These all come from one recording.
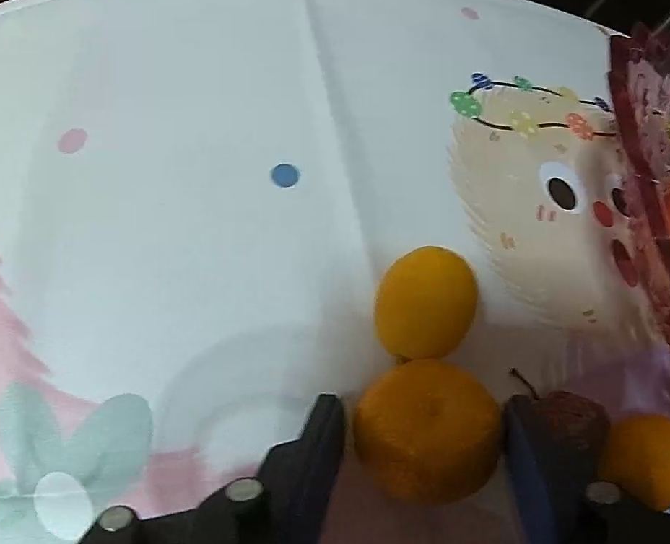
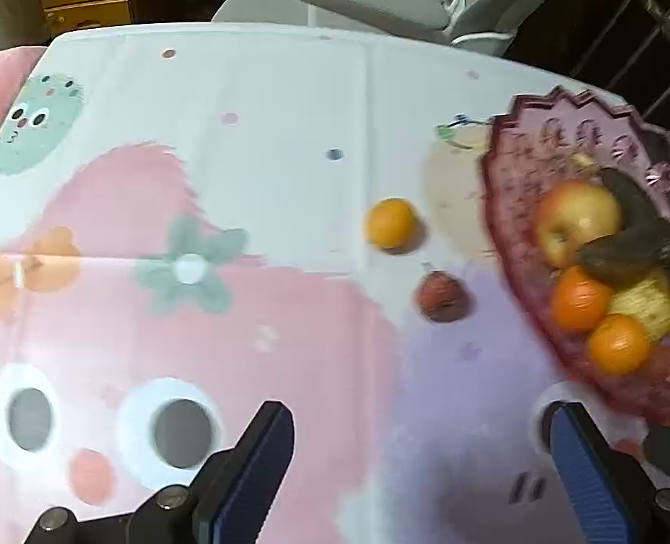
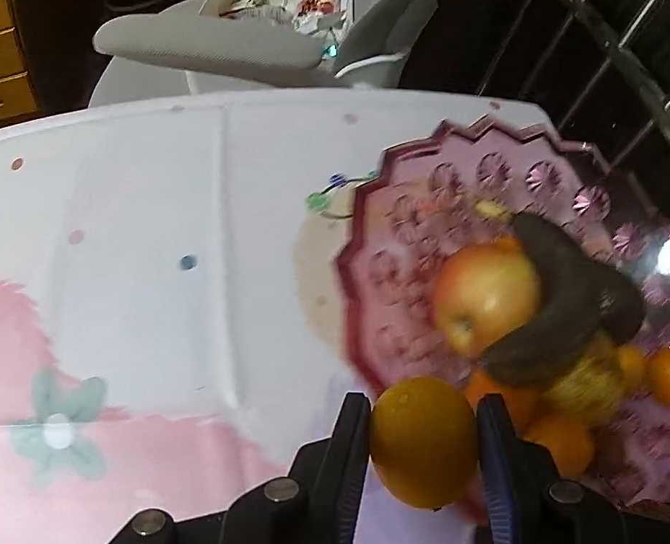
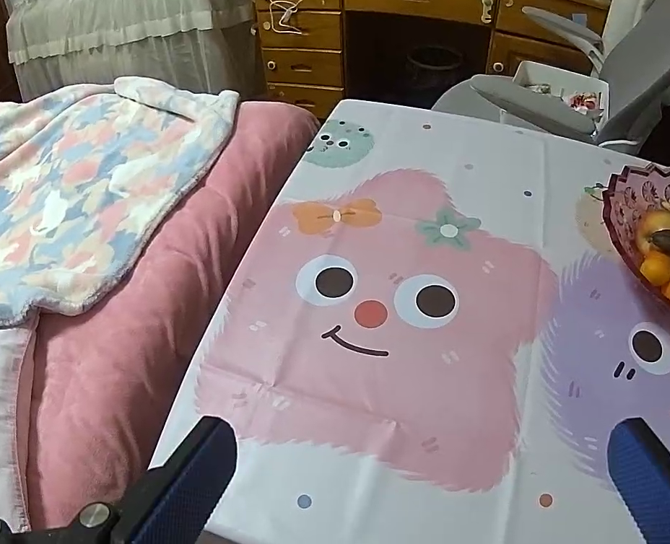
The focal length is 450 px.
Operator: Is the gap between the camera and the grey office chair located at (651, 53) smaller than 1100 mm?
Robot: yes
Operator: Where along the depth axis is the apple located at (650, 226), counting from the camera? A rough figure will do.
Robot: 426 mm
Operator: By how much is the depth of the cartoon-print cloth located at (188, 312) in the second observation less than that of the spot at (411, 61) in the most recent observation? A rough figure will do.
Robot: 1398 mm
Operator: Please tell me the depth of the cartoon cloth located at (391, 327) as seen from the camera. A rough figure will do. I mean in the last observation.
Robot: 448 mm
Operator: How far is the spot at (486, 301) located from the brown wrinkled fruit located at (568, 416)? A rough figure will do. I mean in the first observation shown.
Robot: 54 mm
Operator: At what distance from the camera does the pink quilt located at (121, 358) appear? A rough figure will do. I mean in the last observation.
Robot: 615 mm
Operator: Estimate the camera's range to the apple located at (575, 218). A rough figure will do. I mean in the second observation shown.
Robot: 259 mm
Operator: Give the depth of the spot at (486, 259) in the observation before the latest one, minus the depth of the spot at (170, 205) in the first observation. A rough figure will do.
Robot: 77 mm
